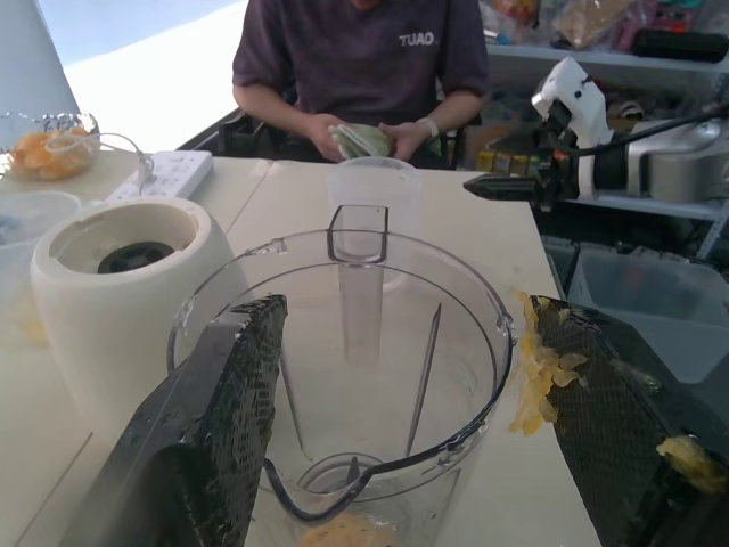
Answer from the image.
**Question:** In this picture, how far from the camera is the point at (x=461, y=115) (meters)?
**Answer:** 0.989

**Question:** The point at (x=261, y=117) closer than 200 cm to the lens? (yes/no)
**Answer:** yes

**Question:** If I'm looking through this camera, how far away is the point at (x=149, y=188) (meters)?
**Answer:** 0.583

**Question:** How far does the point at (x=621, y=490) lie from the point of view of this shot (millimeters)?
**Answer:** 67

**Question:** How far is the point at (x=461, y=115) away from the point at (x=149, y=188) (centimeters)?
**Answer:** 68.5

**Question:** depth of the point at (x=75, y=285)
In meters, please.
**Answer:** 0.233

